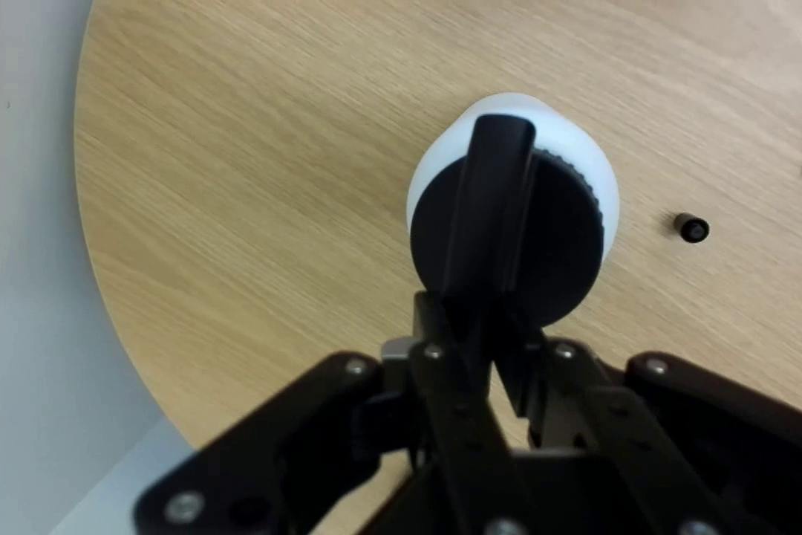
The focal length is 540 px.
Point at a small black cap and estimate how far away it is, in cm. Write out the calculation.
Position in the image: (691, 228)
Edges: (673, 221), (707, 236)
Apparent size = sqrt((707 - 673)^2 + (236 - 221)^2) = 37 px
Actual size: about 2.5 cm
Distance = focal length * actual size / apparent size = 540 * 2.5 / 37 = 36.5 cm
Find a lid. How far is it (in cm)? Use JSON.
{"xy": [559, 238], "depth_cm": 19.4}
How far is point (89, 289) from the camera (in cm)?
62.2
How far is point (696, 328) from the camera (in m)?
0.42
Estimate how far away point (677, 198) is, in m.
0.40
